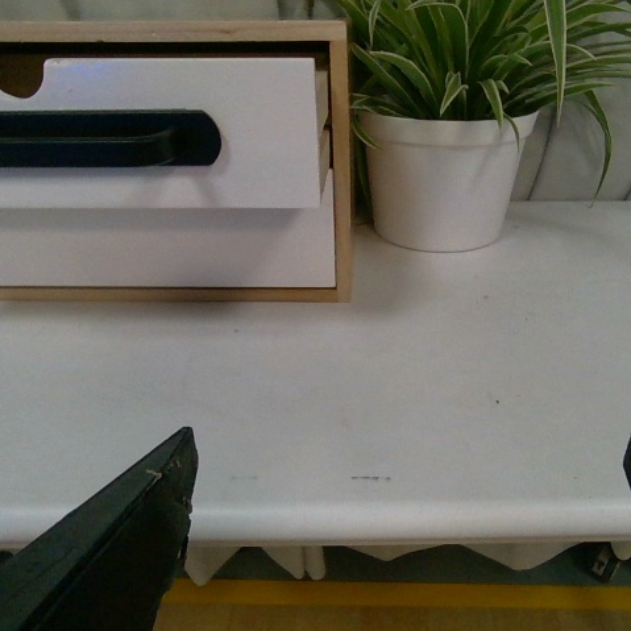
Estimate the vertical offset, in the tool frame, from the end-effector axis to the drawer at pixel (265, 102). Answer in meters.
0.032 meters up
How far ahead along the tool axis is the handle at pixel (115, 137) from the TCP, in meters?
about 0.211 meters
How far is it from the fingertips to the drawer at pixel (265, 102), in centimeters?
about 23.2 centimeters
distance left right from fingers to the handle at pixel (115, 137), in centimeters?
13.7 centimeters left
